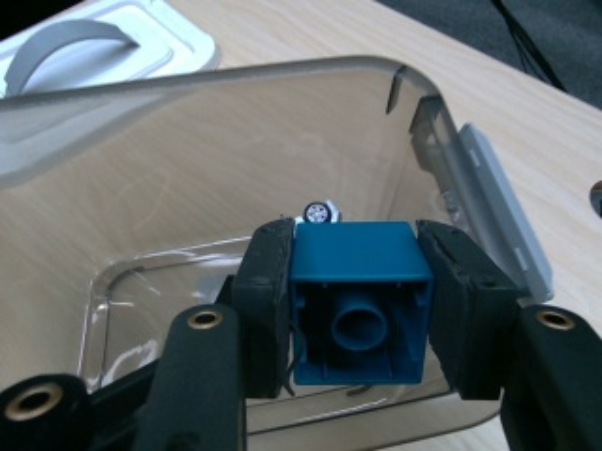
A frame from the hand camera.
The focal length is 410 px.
[INFO] pixel (456, 98) depth: 0.358 m
[INFO] pixel (326, 374) depth: 0.093 m
[INFO] pixel (499, 376) depth: 0.073 m
[INFO] pixel (125, 59) depth: 0.393 m
[INFO] pixel (87, 91) depth: 0.194 m
[INFO] pixel (422, 171) depth: 0.192 m
[INFO] camera range to pixel (491, 72): 0.373 m
[INFO] Euclidean distance pixel (456, 98) to pixel (491, 72): 0.053 m
